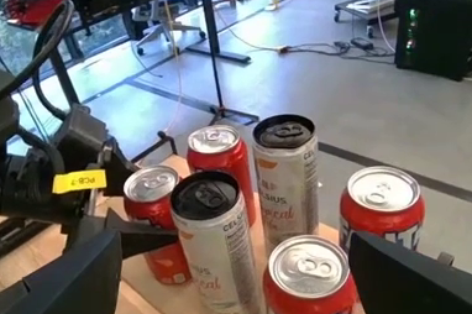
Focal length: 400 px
- hmm, the red can at (152, 182)... left of my hand or right?
= left
- how far is the white can at (206, 200) away from the gripper tips
In cm, please. Just the number.
= 19
- Can you tell how far the red can at (152, 182) is from the camera? In cm, please. Just the number.
= 39
